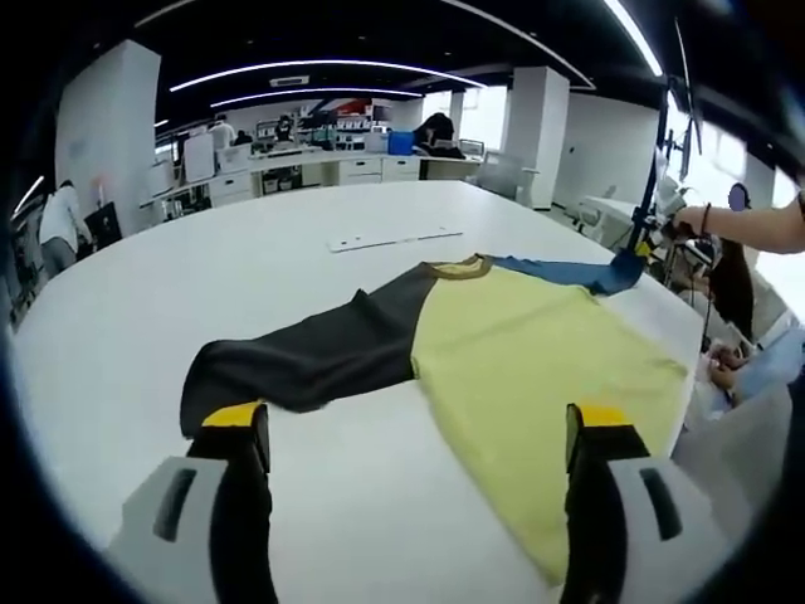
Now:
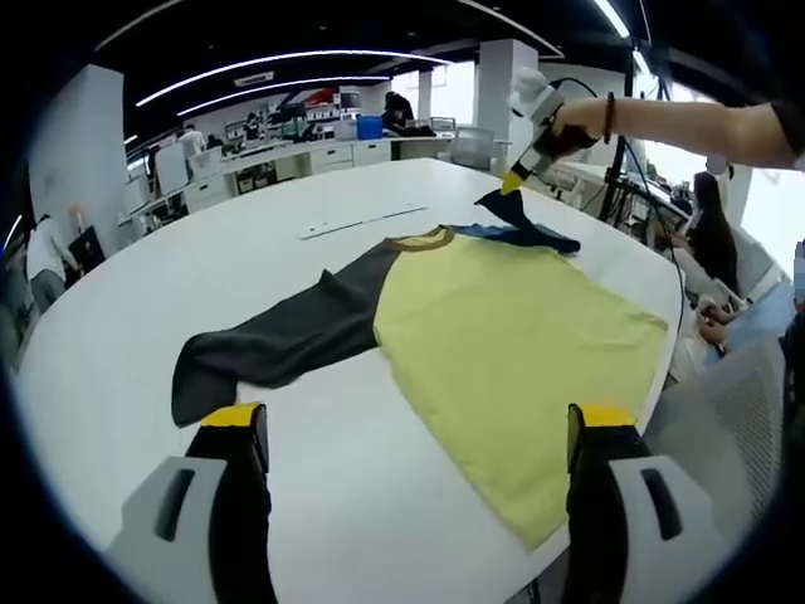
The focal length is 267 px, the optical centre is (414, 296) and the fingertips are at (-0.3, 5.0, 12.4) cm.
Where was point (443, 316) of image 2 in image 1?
[481, 351]
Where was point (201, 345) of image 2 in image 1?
[219, 353]
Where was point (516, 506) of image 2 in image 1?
[546, 546]
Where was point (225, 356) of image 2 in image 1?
[246, 370]
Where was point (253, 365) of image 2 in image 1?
[277, 384]
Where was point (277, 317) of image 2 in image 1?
[305, 334]
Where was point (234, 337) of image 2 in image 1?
[256, 350]
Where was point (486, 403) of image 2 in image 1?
[521, 444]
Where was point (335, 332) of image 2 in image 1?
[370, 359]
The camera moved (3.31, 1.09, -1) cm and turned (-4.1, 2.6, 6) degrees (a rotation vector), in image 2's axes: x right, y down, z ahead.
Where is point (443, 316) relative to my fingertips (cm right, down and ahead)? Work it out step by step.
Match in image 1: (481, 351)
Lens distortion: too large to triangulate
Estimated depth: about 29.7 cm
Right of the camera = (x - centre x) * depth / focal length = (443 - 414) * 29.7 / 267 = 3.2 cm
Down from the camera = (y - centre y) * depth / focal length = (316 - 296) * 29.7 / 267 = 2.2 cm
From the fingertips = (right, down, depth) - fingertips = (3.2, 2.2, 29.7) - (-0.3, 5.0, 12.4) = (3.5, -2.8, 17.3) cm
Between the fingers? no
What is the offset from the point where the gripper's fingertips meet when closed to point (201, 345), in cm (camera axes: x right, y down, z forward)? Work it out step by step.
Match in image 1: (219, 353)
Lens distortion: too large to triangulate
Estimated depth: about 22.7 cm
Right of the camera: about -24.2 cm
Down from the camera: about 5.6 cm
From the fingertips = (right, down, depth) - fingertips = (-24.2, 5.6, 22.7) - (-0.3, 5.0, 12.4) = (-23.9, 0.6, 10.3) cm
Between the fingers? no
